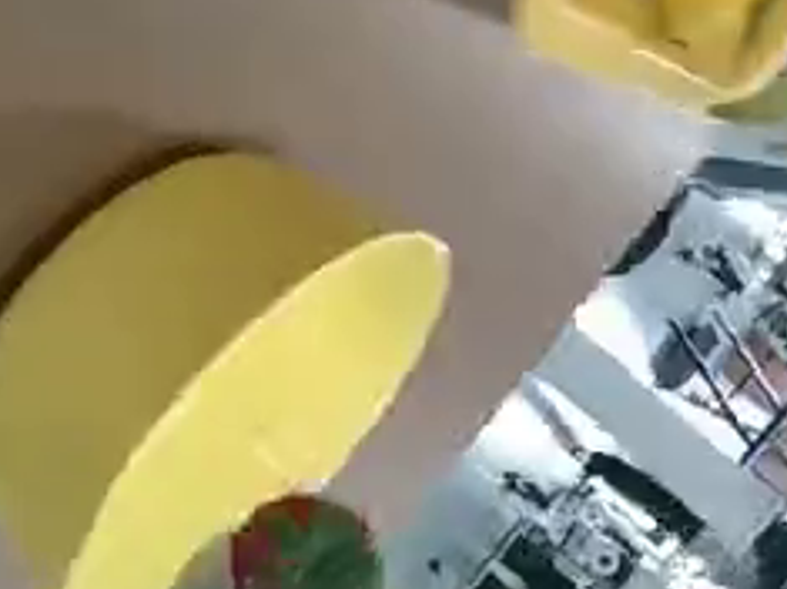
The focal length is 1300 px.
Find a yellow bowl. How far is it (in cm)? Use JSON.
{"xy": [195, 359], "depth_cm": 23.1}
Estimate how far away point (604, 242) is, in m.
0.610
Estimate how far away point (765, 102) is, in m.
0.388
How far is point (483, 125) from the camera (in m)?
0.389
